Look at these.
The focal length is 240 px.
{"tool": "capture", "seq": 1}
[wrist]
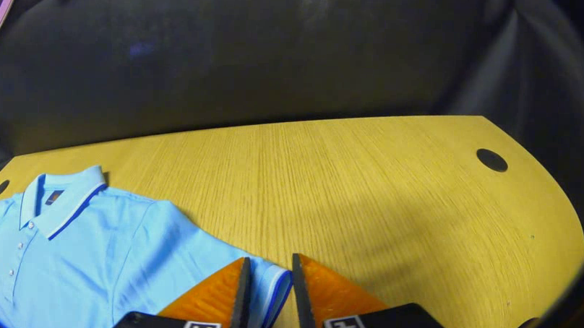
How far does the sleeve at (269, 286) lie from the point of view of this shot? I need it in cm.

12.2cm

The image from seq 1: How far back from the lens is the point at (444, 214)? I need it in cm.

16.9cm

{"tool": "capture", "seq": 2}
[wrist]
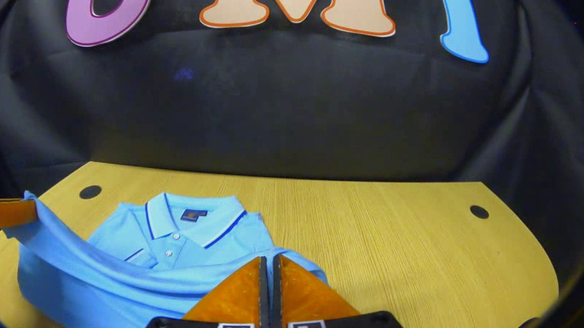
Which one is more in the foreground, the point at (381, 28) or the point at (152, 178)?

the point at (381, 28)

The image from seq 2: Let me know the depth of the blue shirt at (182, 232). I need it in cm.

30.7cm

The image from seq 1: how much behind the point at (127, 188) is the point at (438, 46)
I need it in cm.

8.0cm

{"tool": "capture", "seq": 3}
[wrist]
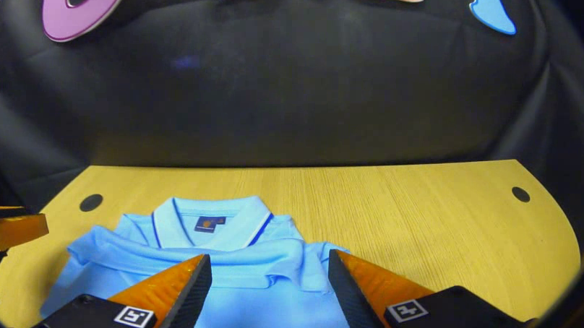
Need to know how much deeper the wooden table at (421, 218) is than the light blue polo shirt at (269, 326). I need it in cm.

12.1cm

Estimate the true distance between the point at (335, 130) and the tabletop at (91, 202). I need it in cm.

45.7cm

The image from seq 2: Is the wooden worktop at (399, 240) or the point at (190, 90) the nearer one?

the wooden worktop at (399, 240)

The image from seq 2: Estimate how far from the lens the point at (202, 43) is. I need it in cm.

33.0cm

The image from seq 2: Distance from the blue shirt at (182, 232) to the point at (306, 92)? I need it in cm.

33.9cm

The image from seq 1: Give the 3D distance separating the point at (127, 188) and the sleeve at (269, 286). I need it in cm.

19.2cm

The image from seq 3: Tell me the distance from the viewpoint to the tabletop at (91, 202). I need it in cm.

29.3cm

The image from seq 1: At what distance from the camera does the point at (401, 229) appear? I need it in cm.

16.2cm

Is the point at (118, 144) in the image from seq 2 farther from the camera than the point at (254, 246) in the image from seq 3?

yes

